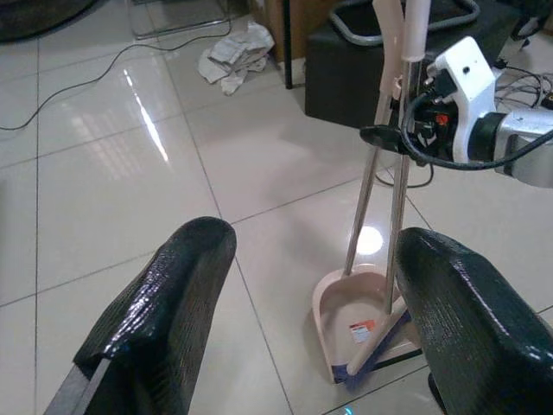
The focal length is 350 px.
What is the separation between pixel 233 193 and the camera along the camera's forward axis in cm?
110.3

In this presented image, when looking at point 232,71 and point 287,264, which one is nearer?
point 287,264

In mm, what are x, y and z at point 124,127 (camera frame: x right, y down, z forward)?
(-557, -287, 1273)

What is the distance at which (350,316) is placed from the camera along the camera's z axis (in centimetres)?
90.3

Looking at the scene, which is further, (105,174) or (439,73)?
(105,174)

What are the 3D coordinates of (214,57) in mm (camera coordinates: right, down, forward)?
(-252, -582, 1375)

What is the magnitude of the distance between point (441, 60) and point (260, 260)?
75.7 cm

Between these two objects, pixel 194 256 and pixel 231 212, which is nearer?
pixel 194 256

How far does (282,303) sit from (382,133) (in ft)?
2.066

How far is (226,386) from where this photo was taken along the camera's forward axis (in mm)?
825

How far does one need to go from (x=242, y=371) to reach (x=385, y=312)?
0.367 metres

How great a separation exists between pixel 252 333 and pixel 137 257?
394 mm

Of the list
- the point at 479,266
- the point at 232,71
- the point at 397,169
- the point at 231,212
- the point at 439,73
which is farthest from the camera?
the point at 232,71

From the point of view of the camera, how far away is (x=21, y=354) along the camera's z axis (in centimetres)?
87.2

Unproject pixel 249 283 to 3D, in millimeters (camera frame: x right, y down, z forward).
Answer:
(-81, 203, 950)

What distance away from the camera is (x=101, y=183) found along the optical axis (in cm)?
114.2

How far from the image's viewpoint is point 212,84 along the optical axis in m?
1.380

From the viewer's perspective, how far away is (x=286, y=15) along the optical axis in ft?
3.713

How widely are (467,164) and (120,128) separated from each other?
123.0 centimetres

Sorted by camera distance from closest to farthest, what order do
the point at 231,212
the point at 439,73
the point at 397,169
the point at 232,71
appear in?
the point at 439,73
the point at 397,169
the point at 231,212
the point at 232,71

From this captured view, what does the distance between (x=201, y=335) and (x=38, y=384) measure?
3.328 feet

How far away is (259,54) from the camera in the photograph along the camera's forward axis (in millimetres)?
1363

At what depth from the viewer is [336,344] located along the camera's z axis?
867 mm
